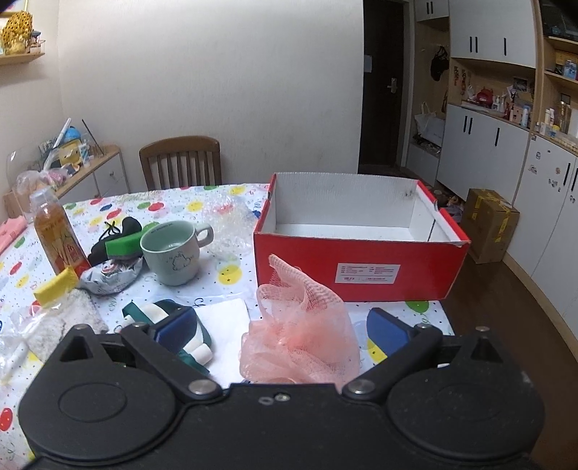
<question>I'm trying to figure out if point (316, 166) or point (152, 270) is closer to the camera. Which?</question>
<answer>point (152, 270)</answer>
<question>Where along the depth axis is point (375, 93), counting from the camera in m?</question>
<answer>2.55</answer>
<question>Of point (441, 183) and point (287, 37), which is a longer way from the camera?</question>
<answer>point (441, 183)</answer>
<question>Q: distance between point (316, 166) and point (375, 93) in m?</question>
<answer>1.94</answer>
